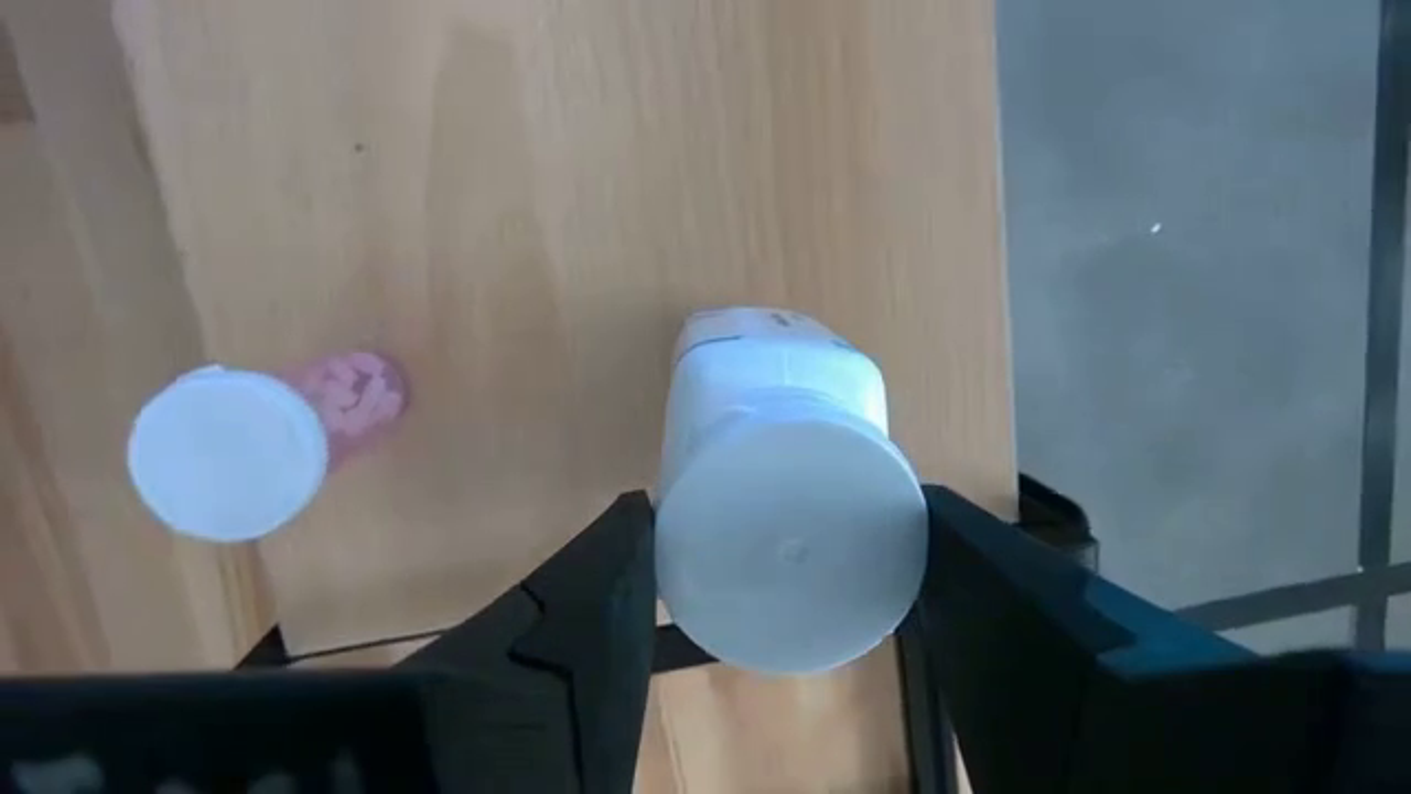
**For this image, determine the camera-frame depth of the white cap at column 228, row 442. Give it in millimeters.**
108 millimeters.

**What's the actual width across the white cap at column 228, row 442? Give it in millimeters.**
27 millimeters.

